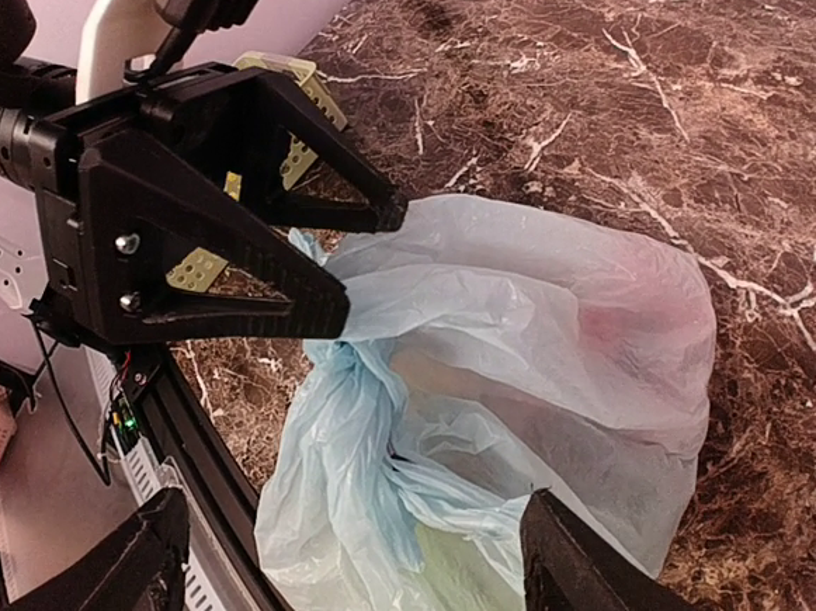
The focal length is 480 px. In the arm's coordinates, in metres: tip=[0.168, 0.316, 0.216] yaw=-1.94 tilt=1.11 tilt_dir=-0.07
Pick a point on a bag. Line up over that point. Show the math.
Bag: pixel (524, 350)
Going straight down, the gripper lands at: (465, 528)
Error right in the image ≈ 0.030 m
Error up in the image ≈ 0.056 m
Image right, in the arm's axes = (cos(yaw), sin(yaw)) = (cos(-1.94), sin(-1.94)) = (-0.361, -0.933)
Image up, in the arm's axes = (-sin(yaw), cos(yaw)) = (0.933, -0.361)
Move = error right × image right + error up × image up = 0.030 × (-0.361, -0.933) + 0.056 × (0.933, -0.361) = (0.041, -0.048) m
Goal = tip + move = (0.168, 0.316) + (0.041, -0.048) = (0.209, 0.268) m
Distance to move = √(0.041² + (-0.048)²) = 0.063 m
Lined up to begin with (within 0.02 m)? 0.063 ≥ 0.02, so no
